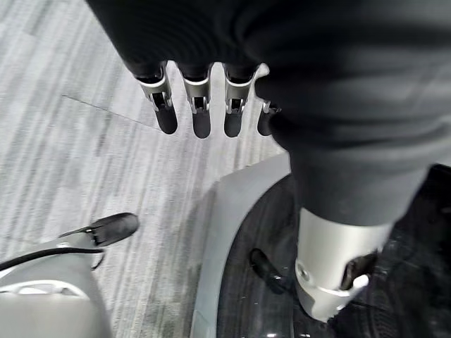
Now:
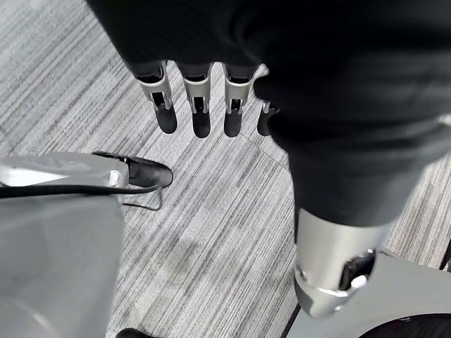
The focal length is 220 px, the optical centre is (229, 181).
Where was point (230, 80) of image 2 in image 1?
on the gripper
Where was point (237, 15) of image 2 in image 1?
on the gripper
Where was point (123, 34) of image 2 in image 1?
on the gripper
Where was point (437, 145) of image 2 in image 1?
on the gripper
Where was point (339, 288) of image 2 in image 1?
on the gripper
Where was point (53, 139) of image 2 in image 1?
out of view
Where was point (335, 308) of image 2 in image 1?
on the gripper
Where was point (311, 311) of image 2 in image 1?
on the gripper
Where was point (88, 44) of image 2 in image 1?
out of view
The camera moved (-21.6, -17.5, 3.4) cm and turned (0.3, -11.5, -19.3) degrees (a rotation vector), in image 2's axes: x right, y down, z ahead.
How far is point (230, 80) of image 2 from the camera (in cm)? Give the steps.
In image 1: it moves with the camera, so can't triangulate
Depth: about 13.6 cm
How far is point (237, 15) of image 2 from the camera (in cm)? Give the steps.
In image 1: it moves with the camera, so can't triangulate
Depth: about 5.5 cm
